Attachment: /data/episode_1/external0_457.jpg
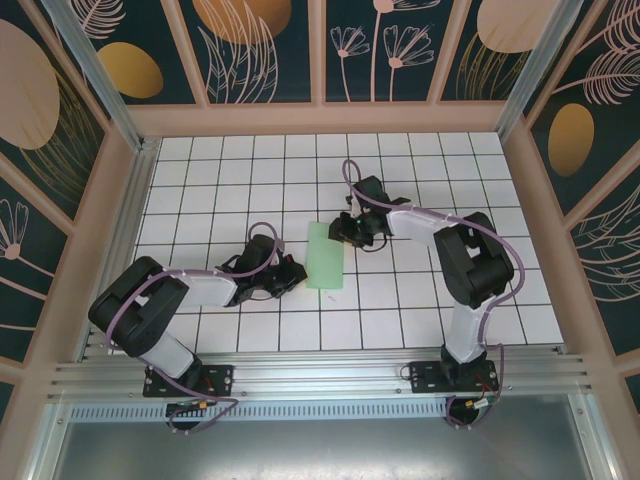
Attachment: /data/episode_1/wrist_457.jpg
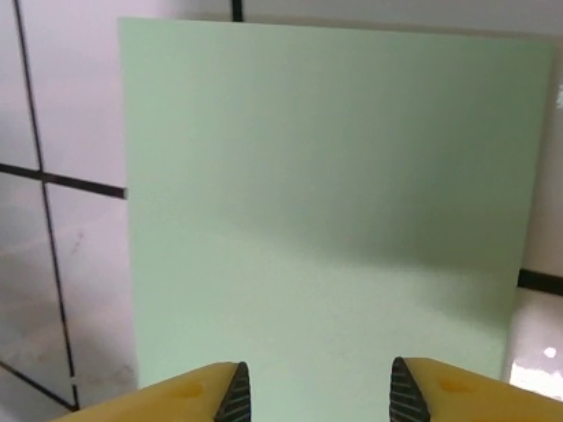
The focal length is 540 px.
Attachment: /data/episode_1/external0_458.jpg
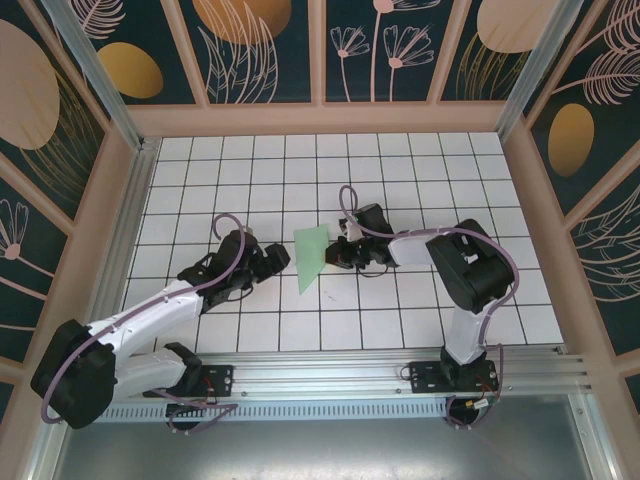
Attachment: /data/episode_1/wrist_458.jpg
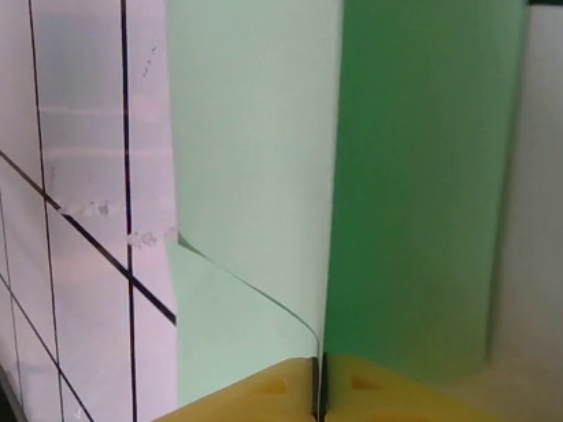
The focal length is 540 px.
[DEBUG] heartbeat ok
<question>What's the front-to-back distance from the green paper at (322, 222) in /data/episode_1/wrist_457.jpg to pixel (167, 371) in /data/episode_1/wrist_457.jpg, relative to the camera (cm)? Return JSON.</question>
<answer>{"value_cm": 5.5}</answer>
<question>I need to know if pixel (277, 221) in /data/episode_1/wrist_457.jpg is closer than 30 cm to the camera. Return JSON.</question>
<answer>{"value": true}</answer>
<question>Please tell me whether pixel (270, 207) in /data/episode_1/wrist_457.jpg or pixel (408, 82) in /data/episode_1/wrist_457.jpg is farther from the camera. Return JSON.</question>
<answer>{"value": "pixel (270, 207) in /data/episode_1/wrist_457.jpg"}</answer>
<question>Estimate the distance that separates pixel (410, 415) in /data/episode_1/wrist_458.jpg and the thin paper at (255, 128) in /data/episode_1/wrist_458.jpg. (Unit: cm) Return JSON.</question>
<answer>{"value_cm": 6.9}</answer>
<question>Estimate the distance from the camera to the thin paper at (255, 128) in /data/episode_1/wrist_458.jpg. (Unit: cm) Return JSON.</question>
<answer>{"value_cm": 11.8}</answer>
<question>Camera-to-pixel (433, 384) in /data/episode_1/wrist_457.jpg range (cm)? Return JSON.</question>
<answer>{"value_cm": 7.8}</answer>
